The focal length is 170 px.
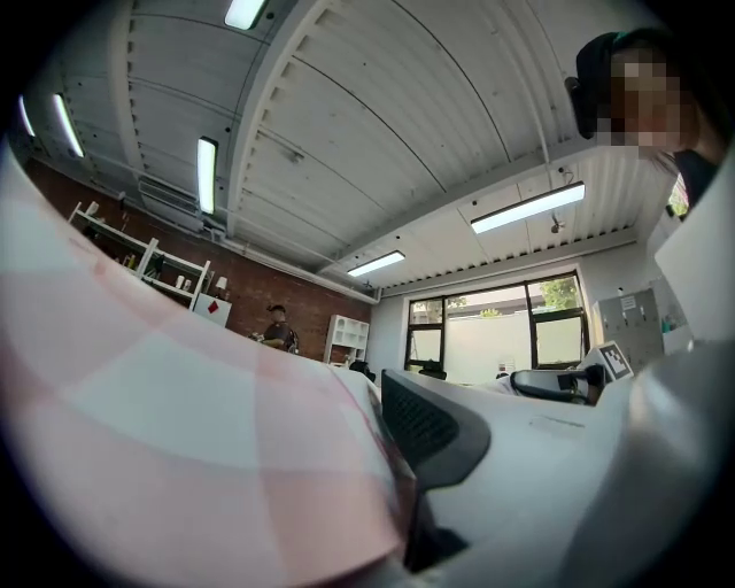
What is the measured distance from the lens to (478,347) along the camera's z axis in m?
2.796

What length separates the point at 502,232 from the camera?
1.965 m

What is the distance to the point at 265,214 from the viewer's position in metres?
2.263

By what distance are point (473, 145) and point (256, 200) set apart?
2622mm

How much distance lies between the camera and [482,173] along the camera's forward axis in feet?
4.261

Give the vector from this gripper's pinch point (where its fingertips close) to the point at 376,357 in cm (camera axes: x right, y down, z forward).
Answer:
(16.0, 161.0, 395.6)

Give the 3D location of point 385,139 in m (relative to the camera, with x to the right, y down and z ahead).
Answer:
(0.137, -1.294, 1.199)

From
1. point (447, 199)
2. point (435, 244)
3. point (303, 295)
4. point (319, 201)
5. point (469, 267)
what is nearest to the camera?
point (447, 199)

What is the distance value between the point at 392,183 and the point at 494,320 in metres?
2.865

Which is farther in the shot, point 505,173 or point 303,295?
point 303,295

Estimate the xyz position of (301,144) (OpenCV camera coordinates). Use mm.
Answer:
(-638, -1377, 1274)

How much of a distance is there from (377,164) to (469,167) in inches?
34.45

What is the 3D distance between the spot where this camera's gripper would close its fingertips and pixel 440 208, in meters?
1.913

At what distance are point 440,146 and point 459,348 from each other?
3.247 metres

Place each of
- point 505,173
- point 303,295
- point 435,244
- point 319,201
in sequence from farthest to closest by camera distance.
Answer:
point 303,295, point 435,244, point 319,201, point 505,173

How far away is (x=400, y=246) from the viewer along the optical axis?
2.694m

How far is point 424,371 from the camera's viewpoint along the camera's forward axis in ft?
9.554

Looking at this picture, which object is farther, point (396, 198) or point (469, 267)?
point (469, 267)

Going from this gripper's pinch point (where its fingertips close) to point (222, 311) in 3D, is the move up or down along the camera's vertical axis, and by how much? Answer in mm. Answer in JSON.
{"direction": "down", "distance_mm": 264}

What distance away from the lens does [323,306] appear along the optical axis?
3888 millimetres

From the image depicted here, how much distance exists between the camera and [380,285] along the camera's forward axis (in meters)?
4.391

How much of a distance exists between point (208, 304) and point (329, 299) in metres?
2.489

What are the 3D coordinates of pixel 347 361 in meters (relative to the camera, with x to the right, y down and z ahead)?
(-0.510, 1.661, 3.834)

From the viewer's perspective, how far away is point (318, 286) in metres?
3.915

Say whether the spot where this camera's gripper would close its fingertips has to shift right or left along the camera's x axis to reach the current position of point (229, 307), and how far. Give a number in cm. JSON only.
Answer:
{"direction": "left", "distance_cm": 209.1}

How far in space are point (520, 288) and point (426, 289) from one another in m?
1.896
